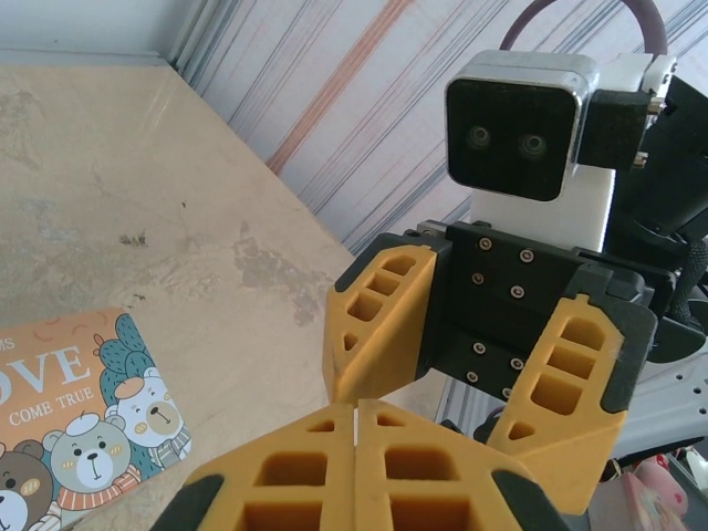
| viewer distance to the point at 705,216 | 8.0 inches |
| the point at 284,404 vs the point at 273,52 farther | the point at 273,52 |
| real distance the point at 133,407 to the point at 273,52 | 25.0 inches |
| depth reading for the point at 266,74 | 29.7 inches |
